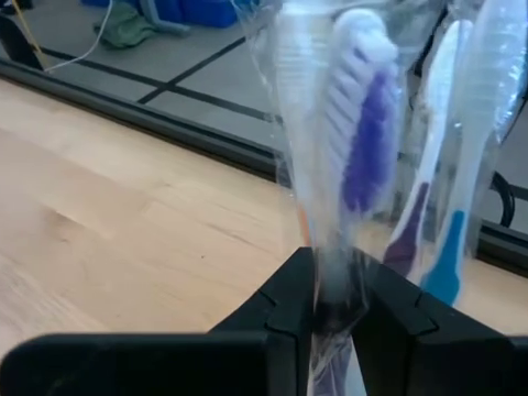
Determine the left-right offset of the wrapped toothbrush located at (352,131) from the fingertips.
right by 3 mm
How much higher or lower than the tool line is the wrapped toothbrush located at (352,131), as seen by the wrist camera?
up by 42 mm
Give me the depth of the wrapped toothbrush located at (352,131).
80 mm
